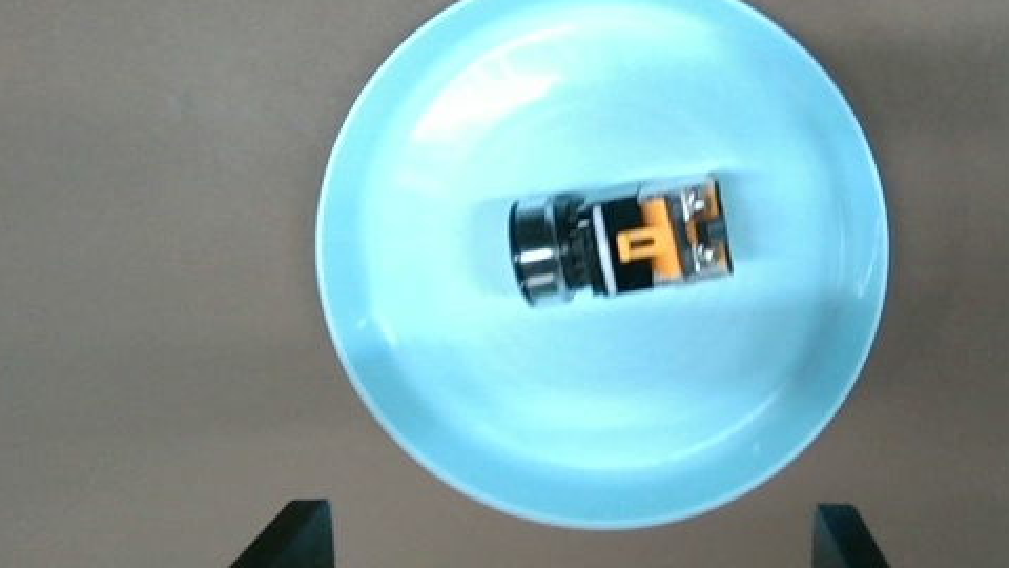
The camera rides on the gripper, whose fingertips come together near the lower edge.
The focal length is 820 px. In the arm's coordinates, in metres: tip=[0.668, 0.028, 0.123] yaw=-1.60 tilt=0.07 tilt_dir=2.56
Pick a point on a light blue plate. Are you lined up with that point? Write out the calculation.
Light blue plate: at (625, 411)
Spot straight below the gripper: (607, 368)
Error right in the image ~ 0.006 m
Error up in the image ~ -0.016 m
Image right, in the arm's axes = (cos(yaw), sin(yaw)) = (cos(-1.60), sin(-1.60)) = (-0.029, -1.000)
Image up, in the arm's axes = (-sin(yaw), cos(yaw)) = (1.000, -0.029)
Move = error right * image right + error up * image up = 0.006 * (-0.029, -1.000) + (-0.016) * (1.000, -0.029) = (-0.016, -0.006) m
Goal = tip + move = (0.668, 0.028) + (-0.016, -0.006) = (0.652, 0.022) m
Distance to move = sqrt((-0.016)**2 + (-0.006)**2) = 0.017 m
Lined up (within 0.02 m)? 0.017 < 0.02, so yes
